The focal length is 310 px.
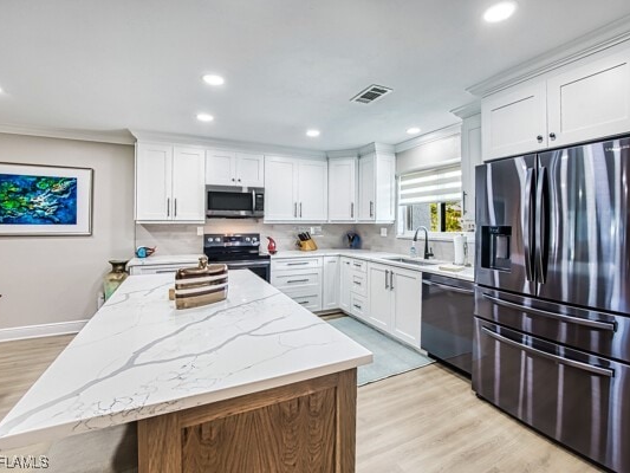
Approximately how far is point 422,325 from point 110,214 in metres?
3.91

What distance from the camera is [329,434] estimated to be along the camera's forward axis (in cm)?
102

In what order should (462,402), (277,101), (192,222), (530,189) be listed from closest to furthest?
(530,189), (462,402), (277,101), (192,222)

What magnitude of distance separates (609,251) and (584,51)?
118 centimetres

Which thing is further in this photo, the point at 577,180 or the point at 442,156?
the point at 442,156

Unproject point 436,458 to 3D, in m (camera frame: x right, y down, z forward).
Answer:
(0.70, 1.28, 1.78)

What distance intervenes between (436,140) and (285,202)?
7.05ft

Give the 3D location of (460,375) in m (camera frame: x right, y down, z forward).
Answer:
(1.29, 1.23, 2.72)

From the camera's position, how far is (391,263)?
3.40 metres

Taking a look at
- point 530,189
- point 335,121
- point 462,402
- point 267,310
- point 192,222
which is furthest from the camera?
point 192,222

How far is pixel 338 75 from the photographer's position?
7.56ft

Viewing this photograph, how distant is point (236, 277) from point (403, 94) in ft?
6.74

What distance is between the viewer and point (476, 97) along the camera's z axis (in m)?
2.58

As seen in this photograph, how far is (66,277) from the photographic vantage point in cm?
386

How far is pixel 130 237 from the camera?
13.4ft

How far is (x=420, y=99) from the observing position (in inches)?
108

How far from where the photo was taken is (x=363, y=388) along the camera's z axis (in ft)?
8.29

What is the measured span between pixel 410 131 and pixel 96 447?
12.8ft

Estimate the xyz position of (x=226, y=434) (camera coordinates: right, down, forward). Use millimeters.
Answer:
(-249, 559, 893)

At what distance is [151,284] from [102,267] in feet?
7.77

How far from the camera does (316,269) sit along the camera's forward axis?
433 centimetres

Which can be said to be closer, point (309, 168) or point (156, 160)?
point (156, 160)

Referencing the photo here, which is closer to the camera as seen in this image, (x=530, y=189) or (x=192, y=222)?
(x=530, y=189)
